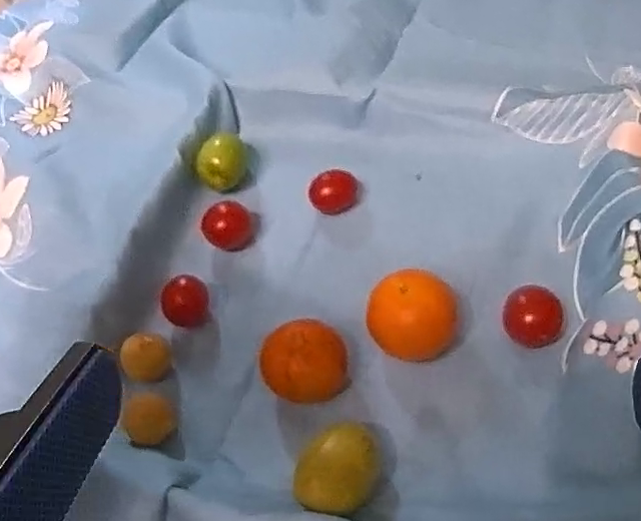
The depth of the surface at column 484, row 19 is 0.48 m.
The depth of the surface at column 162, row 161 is 0.38 m.
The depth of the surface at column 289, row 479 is 0.28 m.
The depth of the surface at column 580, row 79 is 0.41 m.
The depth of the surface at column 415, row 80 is 0.40 m.
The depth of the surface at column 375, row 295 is 0.30 m.
